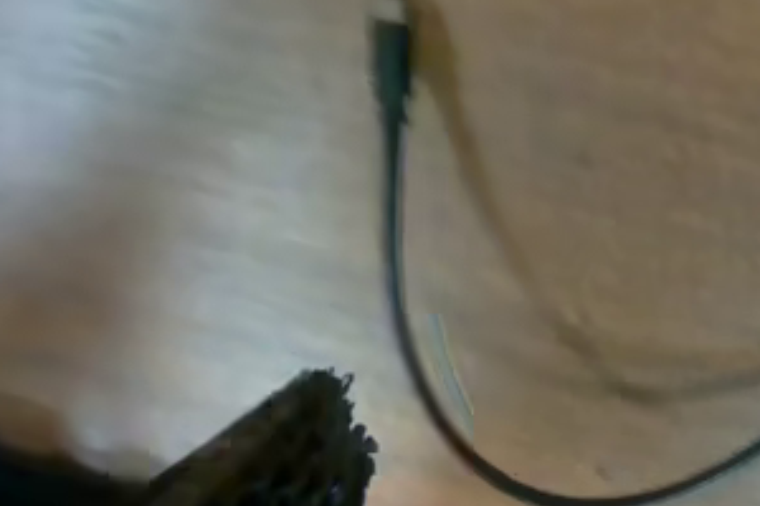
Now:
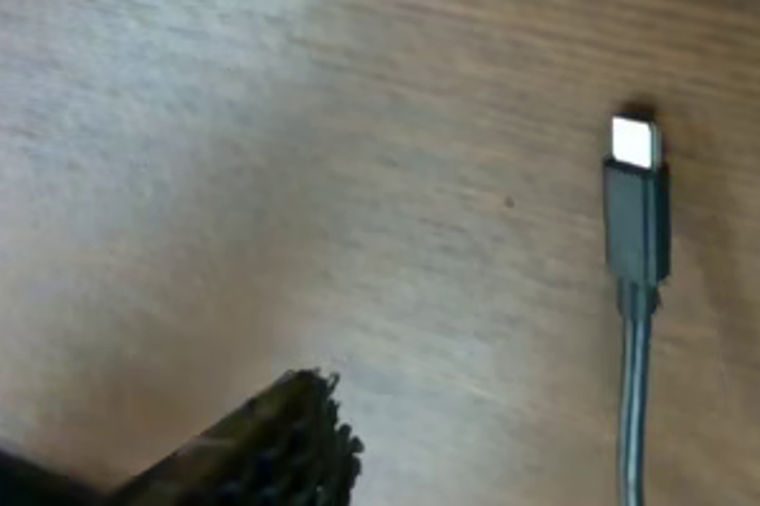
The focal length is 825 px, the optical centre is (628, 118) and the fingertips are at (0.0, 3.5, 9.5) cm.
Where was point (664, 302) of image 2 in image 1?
[410, 120]
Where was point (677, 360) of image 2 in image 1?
[425, 180]
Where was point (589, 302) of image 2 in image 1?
[367, 142]
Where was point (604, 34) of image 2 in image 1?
out of view
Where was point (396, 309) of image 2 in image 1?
[233, 170]
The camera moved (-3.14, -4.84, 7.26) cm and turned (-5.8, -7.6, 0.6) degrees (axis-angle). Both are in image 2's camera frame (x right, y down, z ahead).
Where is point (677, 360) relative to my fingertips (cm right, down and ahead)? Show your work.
Match in image 1: (425, 180)
Lens distortion: small
With the camera's turn undone = (425, 180) rotated by (5.8, 7.6, -0.6) degrees = (539, 97)
Parallax in y = 97 - 360 = -263 px
Pixels from centre = 97 - 118 = -21 px
Depth = (focal length × move down - pixels from centre × move ahead) / parallax = (825 × (-4.84) - (-21) × 7.26) / (-263) = (-3993 - (-152.46)) / (-263) = -3840.54 / (-263) = 14.6 cm
Right of the camera = (x - centre x) × depth / focal length = (677 - 628) × 14.6 / 825 = 0.9 cm
Down from the camera = (y - centre y) × depth / focal length = (360 - 118) × 14.6 / 825 = 4.3 cm
From the fingertips = (right, down, depth) - fingertips = (0.9, 4.3, 14.6) - (0.0, 3.5, 9.5) = (0.9, 0.8, 5.1) cm
Between the fingers? no
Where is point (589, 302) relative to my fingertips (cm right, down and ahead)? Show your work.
Match in image 1: (367, 142)
Lens distortion: small
With the camera's turn undone = (367, 142) rotated by (5.8, 7.6, -0.6) degrees = (483, 61)
Parallax in y = 61 - 302 = -241 px
Pixels from centre = 61 - 118 = -57 px
Depth = (focal length × move down - pixels from centre × move ahead) / parallax = (825 × (-4.84) - (-57) × 7.26) / (-241) = (-3993 - (-413.82)) / (-241) = -3579.18 / (-241) = 14.9 cm
Right of the camera = (x - centre x) × depth / focal length = (589 - 628) × 14.9 / 825 = -0.7 cm
Down from the camera = (y - centre y) × depth / focal length = (302 - 118) × 14.9 / 825 = 3.3 cm
From the fingertips = (right, down, depth) - fingertips = (-0.7, 3.3, 14.9) - (0.0, 3.5, 9.5) = (-0.7, -0.2, 5.4) cm
Between the fingers? no
